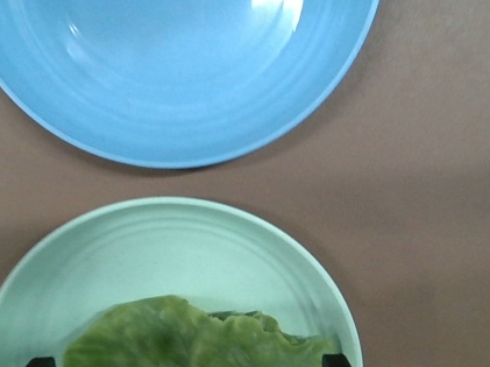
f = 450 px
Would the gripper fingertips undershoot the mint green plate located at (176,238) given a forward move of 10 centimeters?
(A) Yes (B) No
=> (B)
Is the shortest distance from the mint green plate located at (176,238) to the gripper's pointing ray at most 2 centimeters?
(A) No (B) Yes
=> (A)
